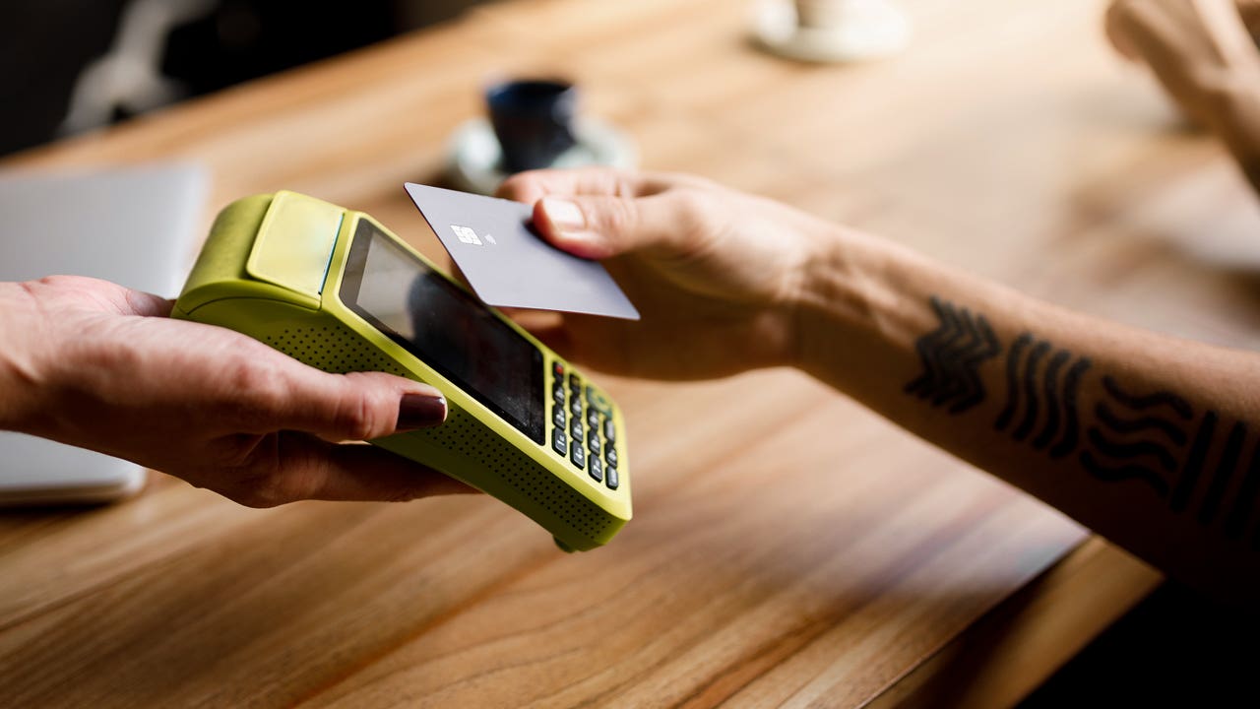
The estimated depth of the white saucer @ (488,154) from the camera is 30.7 inches.
The estimated depth of the card payment terminal from the camera is 18.5 inches.
The estimated depth of the spot at pixel (195,123) from the camera is 33.2 inches.
The estimated depth of the dark blue coffee cup from the camera is 28.6 inches.
The estimated depth of the spot at pixel (1071,189) from the camera is 31.1 inches.
The estimated depth of the spot at pixel (103,517) from the camera is 20.7 inches.
